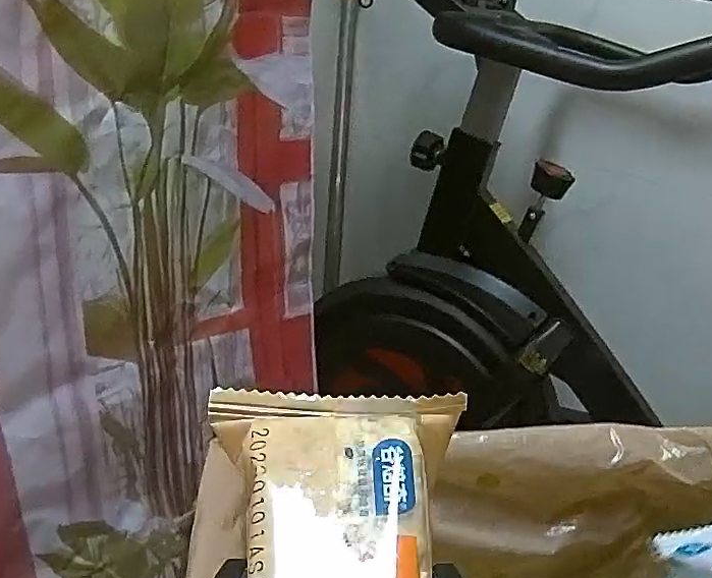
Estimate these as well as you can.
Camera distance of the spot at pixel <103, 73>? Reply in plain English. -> The distance from the camera to the spot at pixel <103, 73> is 0.564 m.
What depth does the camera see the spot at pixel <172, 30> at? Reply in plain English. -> The range from the camera to the spot at pixel <172, 30> is 0.608 m.
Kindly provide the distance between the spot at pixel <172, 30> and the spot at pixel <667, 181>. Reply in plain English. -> The real-world distance between the spot at pixel <172, 30> and the spot at pixel <667, 181> is approximately 0.811 m.
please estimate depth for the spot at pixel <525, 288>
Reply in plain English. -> From the viewpoint of this photo, the spot at pixel <525, 288> is 0.995 m away.
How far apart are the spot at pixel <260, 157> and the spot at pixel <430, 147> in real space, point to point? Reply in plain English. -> A straight line from the spot at pixel <260, 157> to the spot at pixel <430, 147> would be 0.338 m long.
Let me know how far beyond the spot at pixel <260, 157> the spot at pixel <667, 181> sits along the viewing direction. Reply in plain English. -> How much farther the spot at pixel <667, 181> is than the spot at pixel <260, 157> from the camera: 0.376 m.
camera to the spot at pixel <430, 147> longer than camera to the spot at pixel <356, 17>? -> No.
